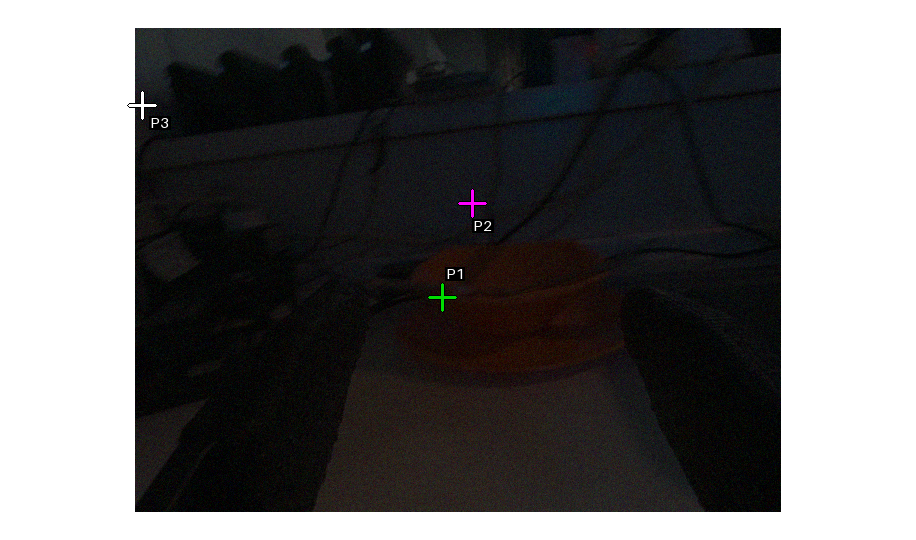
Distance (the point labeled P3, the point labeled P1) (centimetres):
63.1
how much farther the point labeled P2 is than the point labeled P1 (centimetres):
22.0
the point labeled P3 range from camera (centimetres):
63.2
